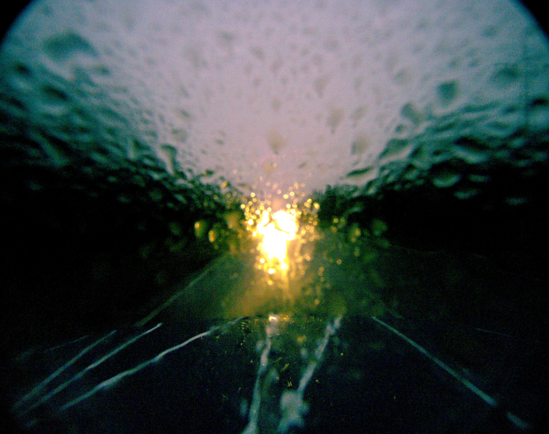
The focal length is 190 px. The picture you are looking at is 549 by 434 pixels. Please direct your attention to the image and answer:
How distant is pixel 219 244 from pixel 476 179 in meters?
15.0

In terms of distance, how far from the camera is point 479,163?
10130 mm

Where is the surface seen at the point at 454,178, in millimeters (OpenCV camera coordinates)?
(11977, -2741, 12905)

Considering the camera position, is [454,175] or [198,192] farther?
[198,192]

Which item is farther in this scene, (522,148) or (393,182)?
(393,182)

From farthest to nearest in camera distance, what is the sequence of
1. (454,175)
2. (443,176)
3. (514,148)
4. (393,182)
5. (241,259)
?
(393,182) > (454,175) > (443,176) > (514,148) > (241,259)

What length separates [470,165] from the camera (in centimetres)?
1046

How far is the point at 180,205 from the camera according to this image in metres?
17.2

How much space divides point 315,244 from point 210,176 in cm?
6138

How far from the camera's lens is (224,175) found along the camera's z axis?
43.5 meters

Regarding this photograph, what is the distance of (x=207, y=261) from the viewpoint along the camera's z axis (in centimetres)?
760

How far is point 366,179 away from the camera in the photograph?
20507mm

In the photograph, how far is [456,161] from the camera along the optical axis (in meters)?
12.6

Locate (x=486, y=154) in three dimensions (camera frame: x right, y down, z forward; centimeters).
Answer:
(1069, -326, 976)

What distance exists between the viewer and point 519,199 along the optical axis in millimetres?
7880

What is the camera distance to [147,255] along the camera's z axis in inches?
400

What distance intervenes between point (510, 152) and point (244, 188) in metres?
55.3

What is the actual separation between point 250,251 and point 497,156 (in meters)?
13.1

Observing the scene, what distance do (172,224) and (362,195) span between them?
21.5 metres

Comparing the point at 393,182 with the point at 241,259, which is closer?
the point at 241,259

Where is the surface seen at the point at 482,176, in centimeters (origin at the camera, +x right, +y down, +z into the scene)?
(1085, -221, 1013)

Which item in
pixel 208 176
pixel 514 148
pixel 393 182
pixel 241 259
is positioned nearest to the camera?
pixel 241 259

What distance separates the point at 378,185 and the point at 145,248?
22.8 metres
